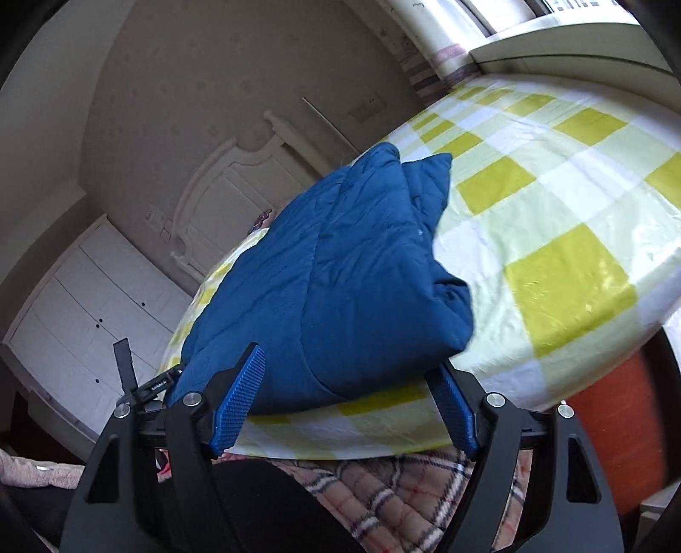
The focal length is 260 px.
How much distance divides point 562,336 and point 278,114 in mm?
1464

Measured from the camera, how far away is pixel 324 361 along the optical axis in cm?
12.8

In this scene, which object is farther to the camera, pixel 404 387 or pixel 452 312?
pixel 404 387

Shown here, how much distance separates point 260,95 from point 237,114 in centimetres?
17.9

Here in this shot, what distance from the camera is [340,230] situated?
203mm

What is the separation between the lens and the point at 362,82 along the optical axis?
996 mm

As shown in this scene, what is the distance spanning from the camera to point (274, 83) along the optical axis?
102.9 centimetres

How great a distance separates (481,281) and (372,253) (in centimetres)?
6.2

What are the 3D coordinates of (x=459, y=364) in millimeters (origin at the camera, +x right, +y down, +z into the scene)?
(53, 38, 107)

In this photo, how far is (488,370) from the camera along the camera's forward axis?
98 mm

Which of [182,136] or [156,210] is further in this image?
[156,210]

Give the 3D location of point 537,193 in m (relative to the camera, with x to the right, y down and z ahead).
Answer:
(0.122, -0.055, 0.126)

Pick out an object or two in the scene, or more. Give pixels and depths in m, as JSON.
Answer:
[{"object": "bulky jacket", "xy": [341, 272], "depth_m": 0.160}]

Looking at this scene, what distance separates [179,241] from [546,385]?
228.1 centimetres

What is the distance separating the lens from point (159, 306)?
200.1 cm

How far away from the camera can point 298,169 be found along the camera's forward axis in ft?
4.34

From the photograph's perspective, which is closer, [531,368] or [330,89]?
[531,368]

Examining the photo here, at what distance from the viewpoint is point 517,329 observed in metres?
0.10
